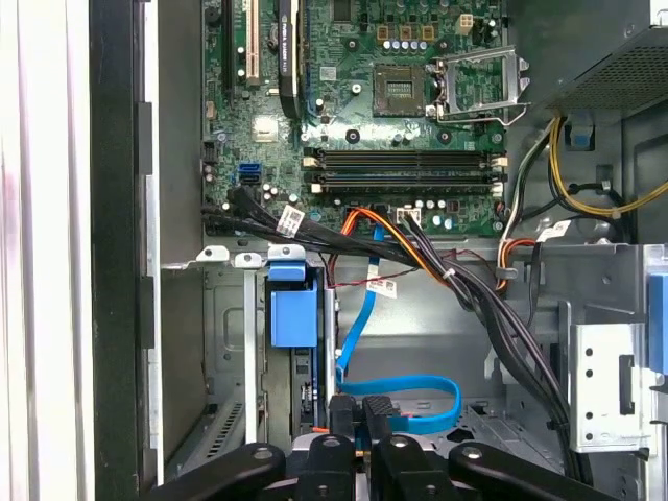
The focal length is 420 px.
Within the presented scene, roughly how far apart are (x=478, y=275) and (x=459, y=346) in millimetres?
64

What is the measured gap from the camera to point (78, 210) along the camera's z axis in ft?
1.14

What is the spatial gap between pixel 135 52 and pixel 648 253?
250 mm

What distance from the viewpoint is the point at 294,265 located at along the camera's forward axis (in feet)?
0.63

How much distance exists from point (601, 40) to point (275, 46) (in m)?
0.22

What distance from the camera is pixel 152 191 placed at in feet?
0.59

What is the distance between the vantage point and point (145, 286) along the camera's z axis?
179 millimetres

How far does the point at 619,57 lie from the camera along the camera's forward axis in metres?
0.23

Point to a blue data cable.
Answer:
[426, 425]

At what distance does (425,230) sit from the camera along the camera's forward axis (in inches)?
13.21

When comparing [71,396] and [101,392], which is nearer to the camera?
[101,392]

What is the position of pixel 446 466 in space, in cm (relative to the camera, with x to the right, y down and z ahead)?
(2.9, 5.4, 10.6)

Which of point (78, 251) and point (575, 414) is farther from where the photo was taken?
point (78, 251)

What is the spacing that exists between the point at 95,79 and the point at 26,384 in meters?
0.30

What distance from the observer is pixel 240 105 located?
0.33 metres

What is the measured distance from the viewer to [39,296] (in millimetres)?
346

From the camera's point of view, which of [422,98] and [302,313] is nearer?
[302,313]

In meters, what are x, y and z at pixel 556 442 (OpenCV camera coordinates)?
(0.147, 0.122, 0.268)
